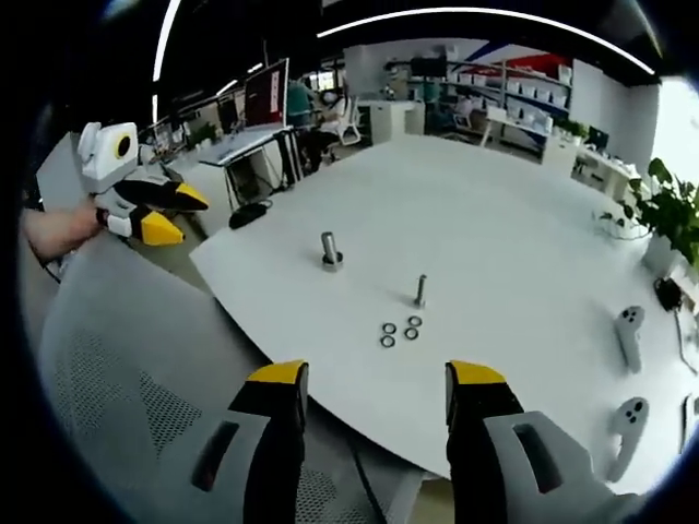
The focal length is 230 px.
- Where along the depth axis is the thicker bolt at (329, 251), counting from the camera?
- The depth is 35.9cm.
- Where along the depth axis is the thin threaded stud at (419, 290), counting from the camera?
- The depth is 29.4cm.
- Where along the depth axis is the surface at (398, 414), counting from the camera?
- The depth is 21.0cm.
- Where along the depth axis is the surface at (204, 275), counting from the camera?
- The depth is 39.6cm.
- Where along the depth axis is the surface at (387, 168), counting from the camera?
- The depth is 71.0cm.
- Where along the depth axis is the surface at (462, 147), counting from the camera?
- The depth is 90.7cm.
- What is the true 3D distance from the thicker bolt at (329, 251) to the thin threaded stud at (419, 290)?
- Roughly 15.3cm.
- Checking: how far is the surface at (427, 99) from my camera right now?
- Around 347.6cm.
